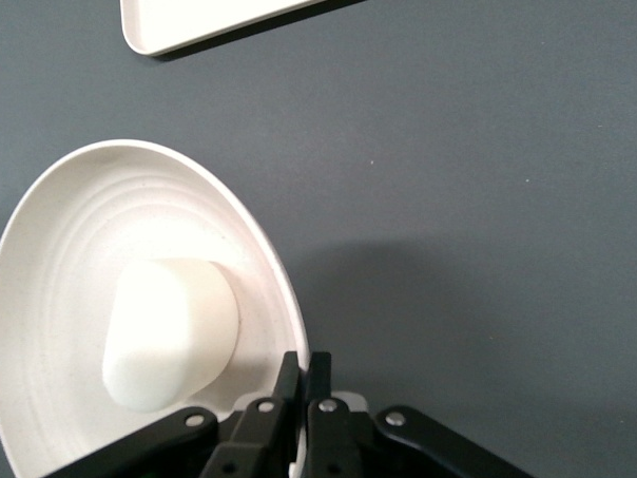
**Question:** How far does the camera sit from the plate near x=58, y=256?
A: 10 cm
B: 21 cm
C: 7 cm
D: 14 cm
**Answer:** B

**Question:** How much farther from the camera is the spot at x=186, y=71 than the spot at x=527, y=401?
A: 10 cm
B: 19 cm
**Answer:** A

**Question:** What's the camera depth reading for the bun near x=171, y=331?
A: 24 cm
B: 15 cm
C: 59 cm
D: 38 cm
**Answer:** B

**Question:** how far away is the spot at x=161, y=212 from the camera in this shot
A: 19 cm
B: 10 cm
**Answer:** A

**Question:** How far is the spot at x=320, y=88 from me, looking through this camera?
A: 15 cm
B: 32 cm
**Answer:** B

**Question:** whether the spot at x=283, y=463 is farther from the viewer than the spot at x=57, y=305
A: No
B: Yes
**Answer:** A

